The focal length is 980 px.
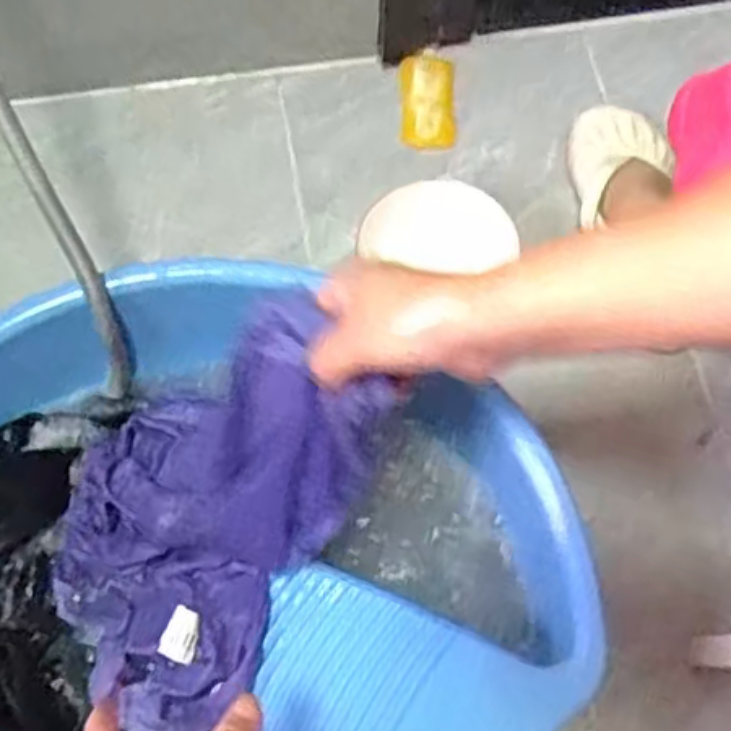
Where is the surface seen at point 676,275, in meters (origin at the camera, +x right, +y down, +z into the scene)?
(0.116, -0.033, 0.364)

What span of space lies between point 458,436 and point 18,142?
354 millimetres

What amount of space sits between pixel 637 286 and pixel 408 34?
0.621 metres

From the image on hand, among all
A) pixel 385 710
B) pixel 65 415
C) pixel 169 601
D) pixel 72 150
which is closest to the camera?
pixel 385 710

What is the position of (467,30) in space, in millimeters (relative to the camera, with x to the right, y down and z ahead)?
(96, -319, 928)

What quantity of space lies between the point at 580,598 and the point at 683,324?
261 millimetres

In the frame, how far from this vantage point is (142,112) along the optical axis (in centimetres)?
92.4

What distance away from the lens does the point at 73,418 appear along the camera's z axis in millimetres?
720

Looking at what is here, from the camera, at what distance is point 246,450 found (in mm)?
552

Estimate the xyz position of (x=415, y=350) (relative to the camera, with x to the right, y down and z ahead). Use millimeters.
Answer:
(22, -7, 436)

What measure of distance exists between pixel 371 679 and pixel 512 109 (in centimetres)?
58.0

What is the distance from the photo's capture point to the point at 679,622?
79.4cm

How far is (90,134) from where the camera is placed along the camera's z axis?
941 mm

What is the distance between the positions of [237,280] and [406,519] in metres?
0.202

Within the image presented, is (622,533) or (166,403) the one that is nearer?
(166,403)

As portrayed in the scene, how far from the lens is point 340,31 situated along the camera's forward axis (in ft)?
3.003

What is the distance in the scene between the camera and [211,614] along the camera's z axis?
2.076 feet

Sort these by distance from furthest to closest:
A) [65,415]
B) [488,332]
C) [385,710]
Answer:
1. [65,415]
2. [385,710]
3. [488,332]

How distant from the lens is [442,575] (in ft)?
2.177

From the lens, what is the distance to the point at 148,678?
0.620 meters

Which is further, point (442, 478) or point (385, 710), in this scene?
point (442, 478)

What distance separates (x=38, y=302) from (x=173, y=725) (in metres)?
0.293
